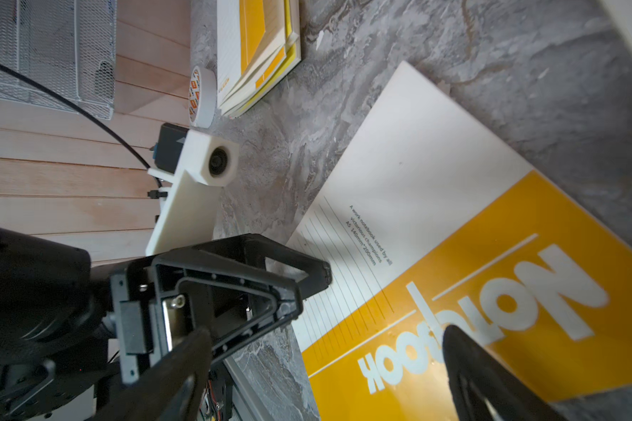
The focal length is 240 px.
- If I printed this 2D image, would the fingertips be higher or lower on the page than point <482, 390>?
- In the 2D image, the fingertips appear higher than point <482, 390>.
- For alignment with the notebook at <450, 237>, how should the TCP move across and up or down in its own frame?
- Move 5.7 centimeters right and 2.3 centimeters up.
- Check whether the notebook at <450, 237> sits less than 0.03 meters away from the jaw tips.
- No
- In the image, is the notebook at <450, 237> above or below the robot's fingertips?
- The notebook at <450, 237> appears above the robot's fingertips in the image.
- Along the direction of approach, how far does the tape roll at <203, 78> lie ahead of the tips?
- About 36.9 centimeters.
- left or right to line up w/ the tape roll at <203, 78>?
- Going by the photo, left.
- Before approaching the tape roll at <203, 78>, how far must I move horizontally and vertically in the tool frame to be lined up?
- You'd move 20.8 centimeters left and 8.5 centimeters up.
